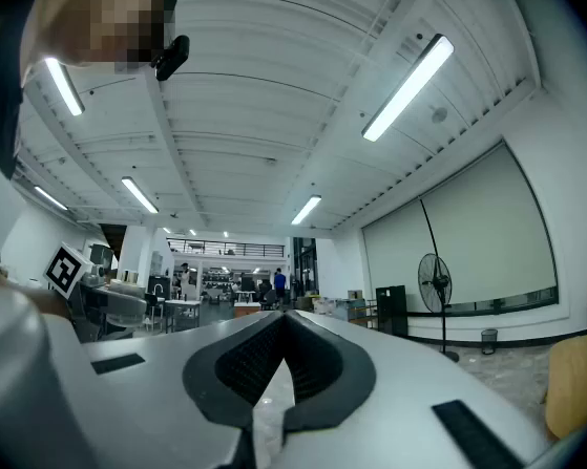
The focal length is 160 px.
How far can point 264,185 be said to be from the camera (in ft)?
9.092

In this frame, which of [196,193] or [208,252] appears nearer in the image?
[196,193]

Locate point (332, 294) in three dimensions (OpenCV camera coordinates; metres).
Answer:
(1.276, 1.946, 4.929)

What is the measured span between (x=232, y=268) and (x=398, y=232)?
4757mm

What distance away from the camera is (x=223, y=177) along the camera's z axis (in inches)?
97.02

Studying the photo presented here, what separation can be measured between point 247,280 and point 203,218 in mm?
2350

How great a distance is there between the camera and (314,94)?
129.7 centimetres

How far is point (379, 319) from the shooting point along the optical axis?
258.8 cm

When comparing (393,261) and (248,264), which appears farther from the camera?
(248,264)

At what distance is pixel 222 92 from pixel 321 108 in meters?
1.055

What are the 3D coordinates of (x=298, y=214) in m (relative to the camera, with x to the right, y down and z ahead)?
(0.108, -0.404, 3.177)

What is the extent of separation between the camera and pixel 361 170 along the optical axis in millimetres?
2457

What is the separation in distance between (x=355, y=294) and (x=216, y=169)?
408.3cm

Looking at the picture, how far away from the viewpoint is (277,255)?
549.1 cm

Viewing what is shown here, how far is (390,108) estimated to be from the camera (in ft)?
3.500

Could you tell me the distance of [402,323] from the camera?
2.371 m

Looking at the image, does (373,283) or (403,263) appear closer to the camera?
(403,263)
